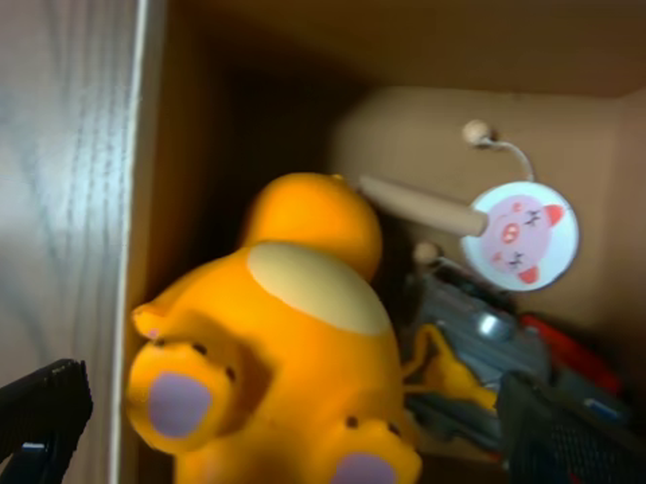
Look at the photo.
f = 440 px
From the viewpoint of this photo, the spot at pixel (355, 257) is 6.4 inches away.
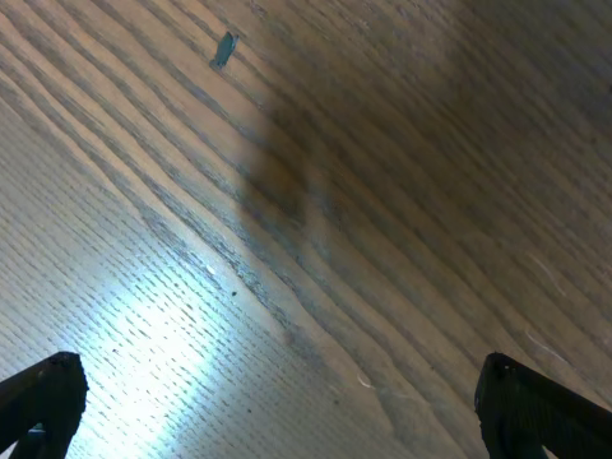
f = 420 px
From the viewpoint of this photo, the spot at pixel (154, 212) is 6.7 inches away.
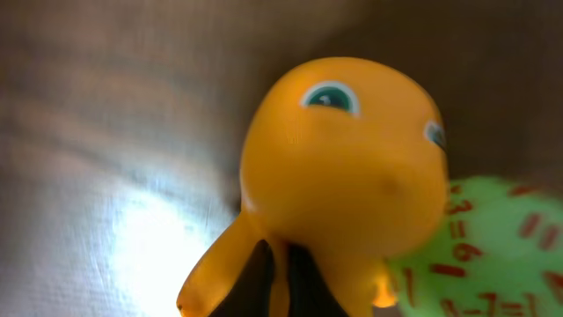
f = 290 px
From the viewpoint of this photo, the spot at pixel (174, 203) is 4.9 inches away.
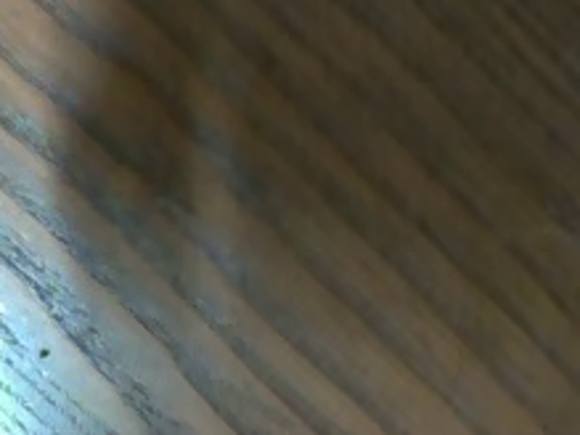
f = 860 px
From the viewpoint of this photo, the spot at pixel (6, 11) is 6.3 inches away.
